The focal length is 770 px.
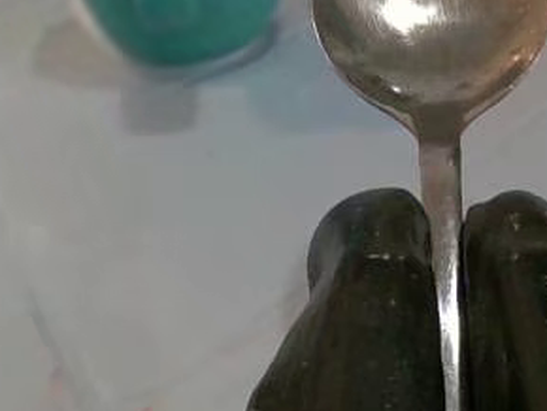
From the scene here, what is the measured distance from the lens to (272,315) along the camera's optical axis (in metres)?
0.17

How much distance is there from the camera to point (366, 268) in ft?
0.25

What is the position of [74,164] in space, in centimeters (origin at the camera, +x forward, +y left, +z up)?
(22.7, 5.7, 1.2)

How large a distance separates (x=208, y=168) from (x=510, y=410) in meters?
0.16

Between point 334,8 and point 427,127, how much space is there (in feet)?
0.08

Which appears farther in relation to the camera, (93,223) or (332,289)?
(93,223)

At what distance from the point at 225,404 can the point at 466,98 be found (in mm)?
77

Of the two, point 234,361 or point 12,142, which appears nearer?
point 234,361

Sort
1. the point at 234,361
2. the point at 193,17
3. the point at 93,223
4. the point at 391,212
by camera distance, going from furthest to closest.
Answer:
1. the point at 193,17
2. the point at 93,223
3. the point at 234,361
4. the point at 391,212

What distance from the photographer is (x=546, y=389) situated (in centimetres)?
6.0

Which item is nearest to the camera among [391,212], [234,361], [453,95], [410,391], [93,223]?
[410,391]

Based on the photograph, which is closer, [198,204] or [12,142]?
[198,204]

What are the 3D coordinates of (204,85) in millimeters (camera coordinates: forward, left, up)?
(256, 22, 40)

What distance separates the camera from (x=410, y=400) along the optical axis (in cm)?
6.1

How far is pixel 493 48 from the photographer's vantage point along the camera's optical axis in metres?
0.11

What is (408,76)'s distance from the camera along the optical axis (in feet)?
0.38

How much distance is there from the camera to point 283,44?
27.2 cm

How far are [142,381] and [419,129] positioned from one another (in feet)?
0.27

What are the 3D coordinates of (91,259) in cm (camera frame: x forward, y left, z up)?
(19.2, 4.4, -1.3)

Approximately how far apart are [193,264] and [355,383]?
127mm

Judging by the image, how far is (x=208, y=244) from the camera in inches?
7.54

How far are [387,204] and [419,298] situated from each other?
0.078 feet

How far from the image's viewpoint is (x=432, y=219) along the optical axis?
0.10 metres
